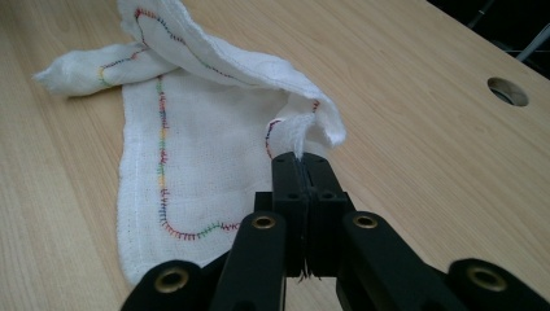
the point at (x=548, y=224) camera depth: 0.232 m.
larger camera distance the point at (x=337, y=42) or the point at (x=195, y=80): The point at (x=337, y=42).
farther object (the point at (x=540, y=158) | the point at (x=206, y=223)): The point at (x=540, y=158).
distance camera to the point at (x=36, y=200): 0.174 m.
